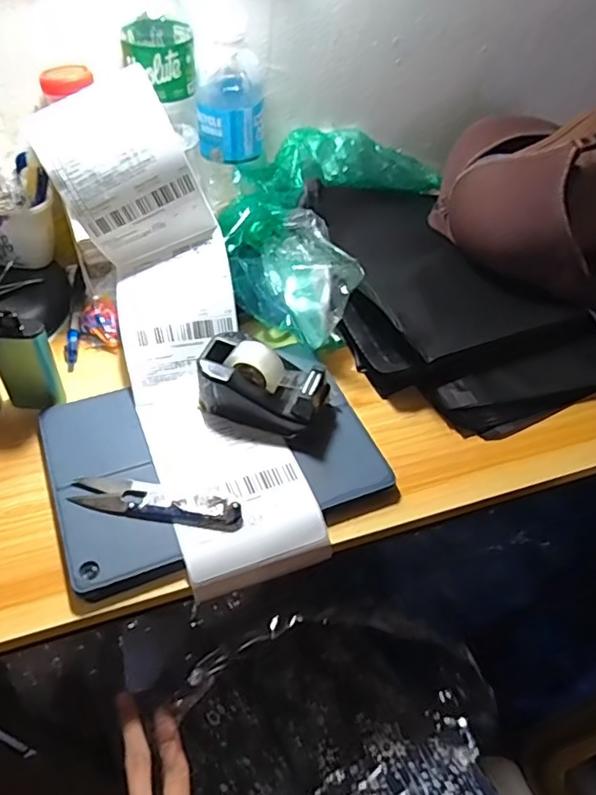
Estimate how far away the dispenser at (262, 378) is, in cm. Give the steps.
Edges: (196, 360), (318, 412)
Actual size ≈ 10.5 cm
Apparent size = √((318 - 196)² + (412 - 360)²) = 133 px
Focal length ≈ 560 px
Depth = focal length × actual size / apparent size = 560 × 10.5 / 133 = 44.2 cm
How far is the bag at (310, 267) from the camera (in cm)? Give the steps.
Edges: (372, 138), (246, 313)
Actual size ≈ 21.5 cm
Apparent size = √((372 - 246)² + (313 - 138)²) = 216 px
Depth = focal length × actual size / apparent size = 560 × 21.5 / 216 = 55.7 cm
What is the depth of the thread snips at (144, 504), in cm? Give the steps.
Edges: (76, 487), (242, 517)
Actual size ≈ 11.9 cm
Apparent size = √((242 - 76)² + (517 - 487)²) = 169 px
Depth = focal length × actual size / apparent size = 560 × 11.9 / 169 = 39.4 cm
